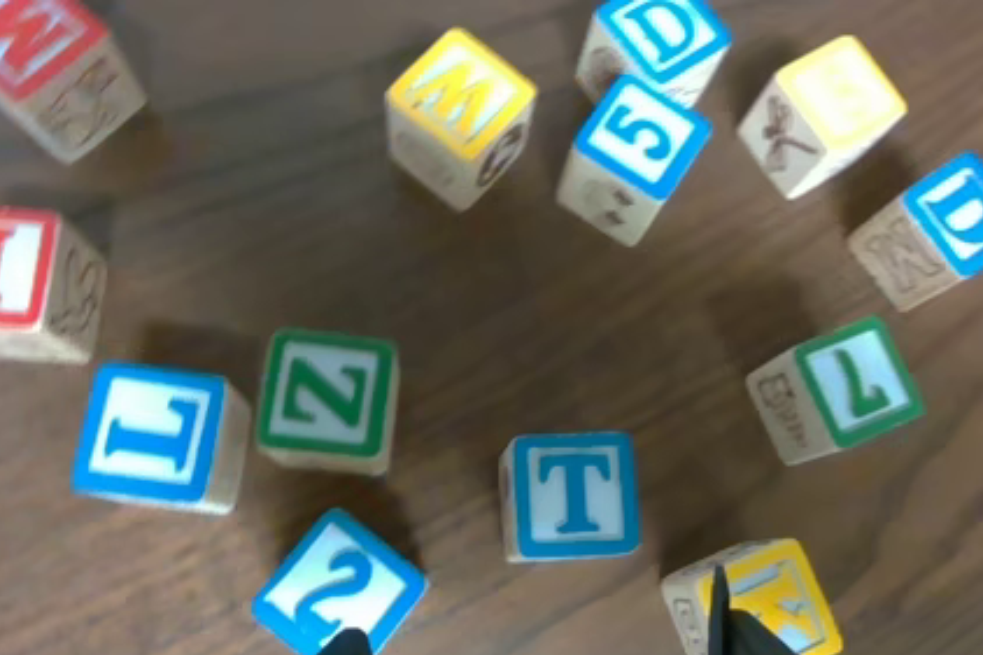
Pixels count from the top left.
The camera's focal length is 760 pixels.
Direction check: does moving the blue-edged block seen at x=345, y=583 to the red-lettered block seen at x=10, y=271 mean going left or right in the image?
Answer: left
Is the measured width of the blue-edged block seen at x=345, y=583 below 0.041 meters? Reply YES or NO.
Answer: YES
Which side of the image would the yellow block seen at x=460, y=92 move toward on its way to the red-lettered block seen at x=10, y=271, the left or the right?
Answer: left
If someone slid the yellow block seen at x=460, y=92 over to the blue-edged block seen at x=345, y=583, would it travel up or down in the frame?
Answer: down
